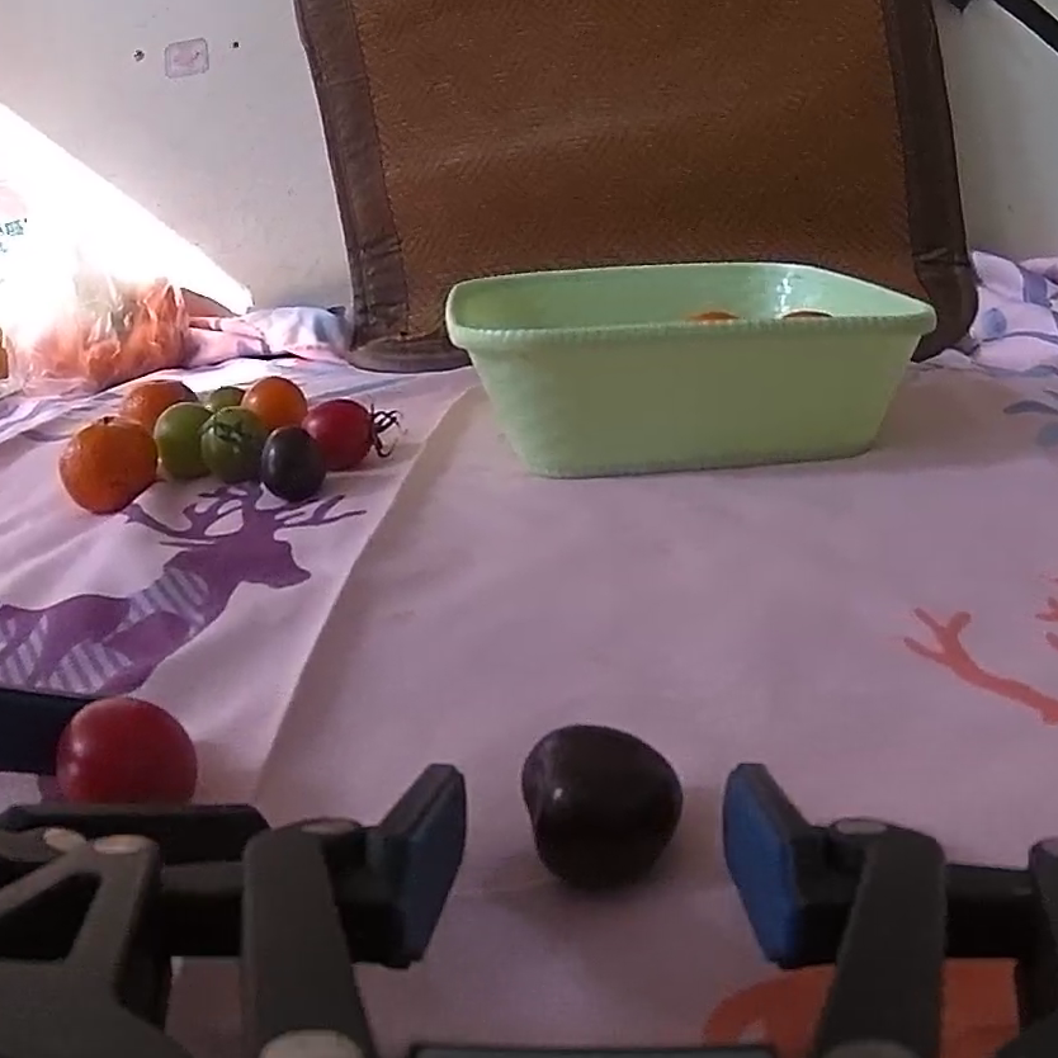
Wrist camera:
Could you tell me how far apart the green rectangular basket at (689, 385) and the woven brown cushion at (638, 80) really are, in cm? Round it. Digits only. 31
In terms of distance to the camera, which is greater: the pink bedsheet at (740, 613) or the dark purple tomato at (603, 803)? pink bedsheet
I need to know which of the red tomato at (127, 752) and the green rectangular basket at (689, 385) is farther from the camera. green rectangular basket
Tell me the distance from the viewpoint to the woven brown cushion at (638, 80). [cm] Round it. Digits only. 51
